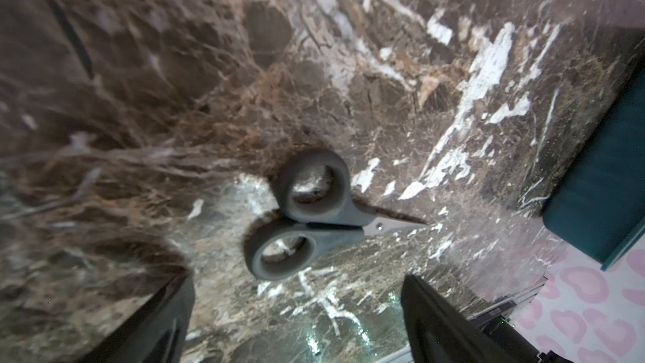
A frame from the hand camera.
To line the gripper up with the top black-handled scissors seen at <329, 222>, it should move 0.6 in to the right and 0.4 in up.
Looking down the gripper's axis, the fingertips are behind the top black-handled scissors seen at <329, 222> by 0.9 in.
